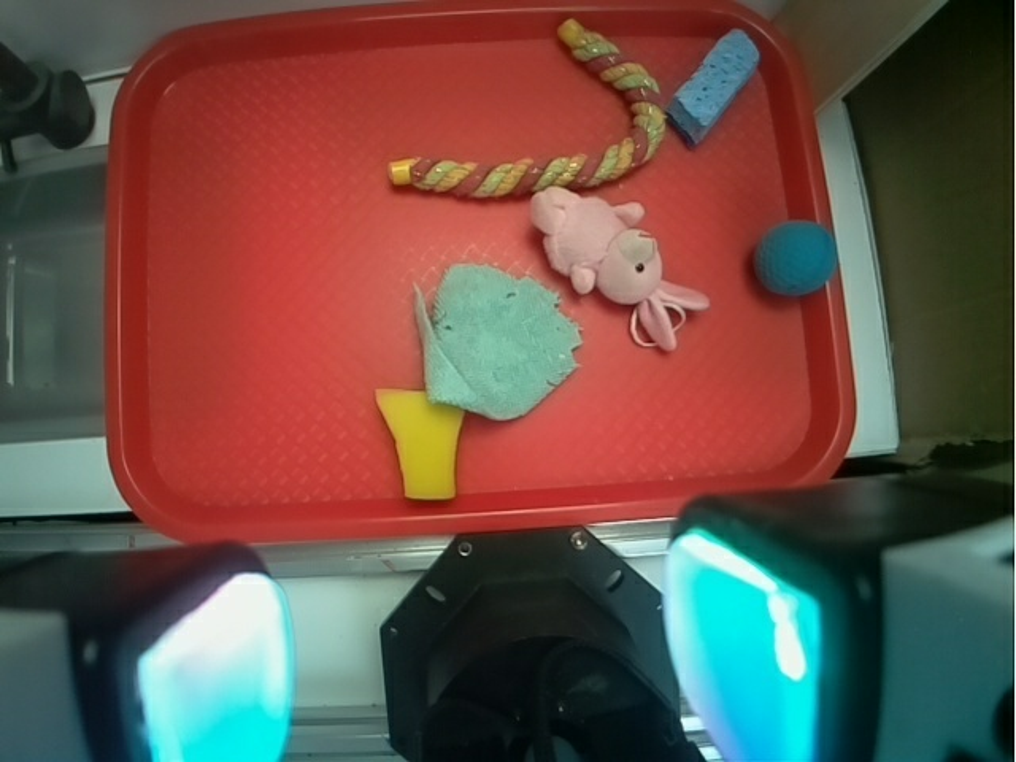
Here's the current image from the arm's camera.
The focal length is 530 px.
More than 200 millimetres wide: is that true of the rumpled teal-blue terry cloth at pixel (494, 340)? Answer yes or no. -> no
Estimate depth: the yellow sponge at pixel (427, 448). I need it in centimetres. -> 25.9 centimetres.
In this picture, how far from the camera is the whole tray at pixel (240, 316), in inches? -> About 11.2 inches from the camera.
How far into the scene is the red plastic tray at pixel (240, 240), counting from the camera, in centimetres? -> Somewhere near 28.9 centimetres.
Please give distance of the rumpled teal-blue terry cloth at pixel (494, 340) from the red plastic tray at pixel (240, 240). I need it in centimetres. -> Just about 15.4 centimetres.
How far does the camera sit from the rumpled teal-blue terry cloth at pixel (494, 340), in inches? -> 10.8 inches, roughly.
